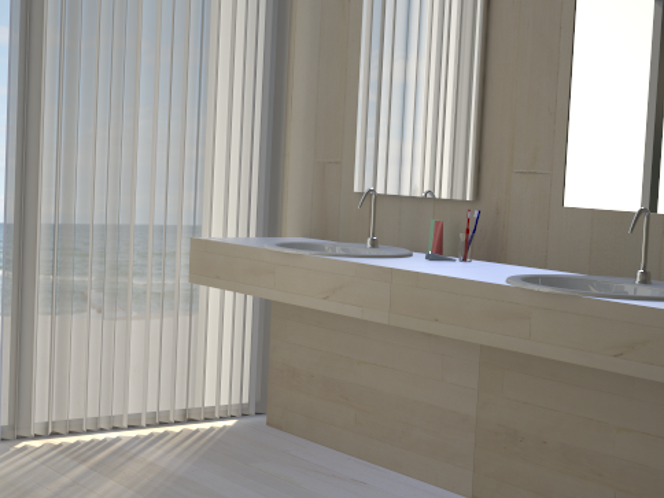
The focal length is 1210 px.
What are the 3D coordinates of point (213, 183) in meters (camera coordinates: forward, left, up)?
(4.79, 0.47, 0.26)

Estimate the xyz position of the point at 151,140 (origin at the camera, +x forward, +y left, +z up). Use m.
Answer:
(4.62, 0.69, 0.41)

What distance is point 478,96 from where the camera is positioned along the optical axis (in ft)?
13.6

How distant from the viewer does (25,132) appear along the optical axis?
4368mm

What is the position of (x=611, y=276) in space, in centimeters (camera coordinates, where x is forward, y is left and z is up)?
(373, -85, -8)

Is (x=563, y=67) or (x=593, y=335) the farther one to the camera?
(x=563, y=67)

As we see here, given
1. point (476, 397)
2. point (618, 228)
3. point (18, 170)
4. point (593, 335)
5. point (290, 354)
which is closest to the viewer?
point (593, 335)

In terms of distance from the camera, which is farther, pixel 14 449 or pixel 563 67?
pixel 14 449

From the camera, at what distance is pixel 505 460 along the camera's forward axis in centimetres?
390

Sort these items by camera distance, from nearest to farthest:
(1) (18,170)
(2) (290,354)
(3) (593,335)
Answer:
(3) (593,335) → (1) (18,170) → (2) (290,354)

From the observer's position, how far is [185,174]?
4765mm

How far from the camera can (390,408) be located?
4356 millimetres

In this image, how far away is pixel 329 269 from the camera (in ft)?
13.1

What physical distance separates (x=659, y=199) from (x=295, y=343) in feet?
5.64

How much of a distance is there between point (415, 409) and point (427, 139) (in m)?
0.96

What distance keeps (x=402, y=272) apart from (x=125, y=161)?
55.5 inches

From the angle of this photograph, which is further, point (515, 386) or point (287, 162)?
point (287, 162)

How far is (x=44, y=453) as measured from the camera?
14.2 ft

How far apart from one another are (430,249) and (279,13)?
1312 millimetres

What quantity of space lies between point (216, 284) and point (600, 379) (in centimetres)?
156

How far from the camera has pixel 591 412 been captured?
3.62m

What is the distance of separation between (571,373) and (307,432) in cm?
138

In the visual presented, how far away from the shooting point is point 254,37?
4862mm
